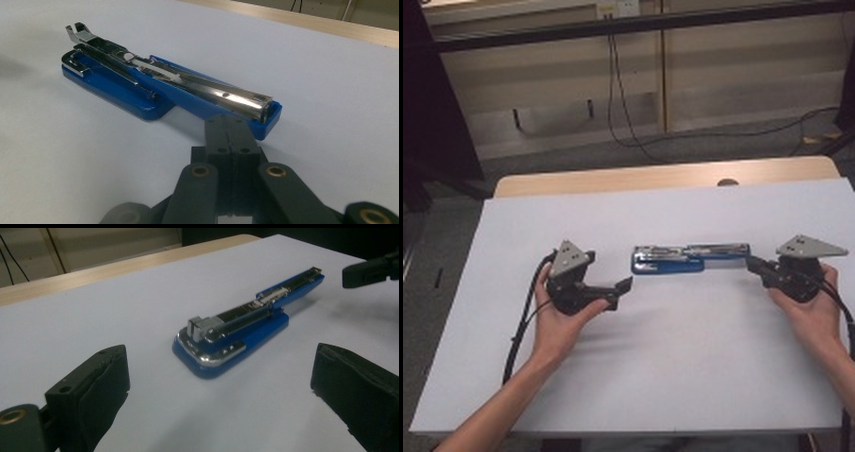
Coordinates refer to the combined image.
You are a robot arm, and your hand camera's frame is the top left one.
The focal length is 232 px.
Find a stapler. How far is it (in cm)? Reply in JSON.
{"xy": [164, 83], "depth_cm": 15.9}
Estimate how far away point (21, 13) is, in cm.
36.4
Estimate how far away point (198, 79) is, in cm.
15.6
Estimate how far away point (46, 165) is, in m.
0.154
